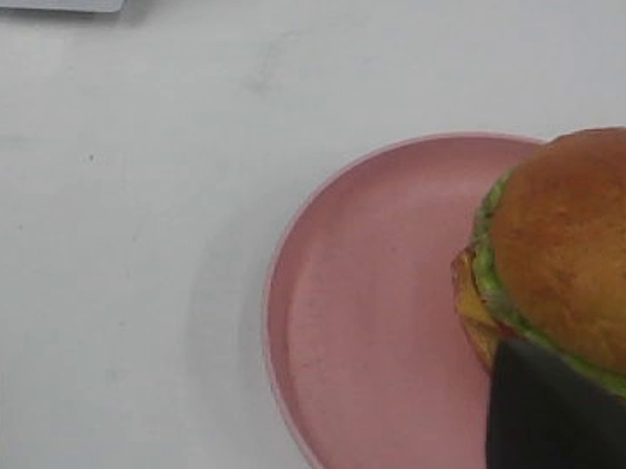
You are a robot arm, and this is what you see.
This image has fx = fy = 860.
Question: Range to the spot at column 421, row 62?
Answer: 509 millimeters

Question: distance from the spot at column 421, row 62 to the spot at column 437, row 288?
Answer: 161 millimeters

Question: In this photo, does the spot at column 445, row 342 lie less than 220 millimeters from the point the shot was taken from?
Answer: No

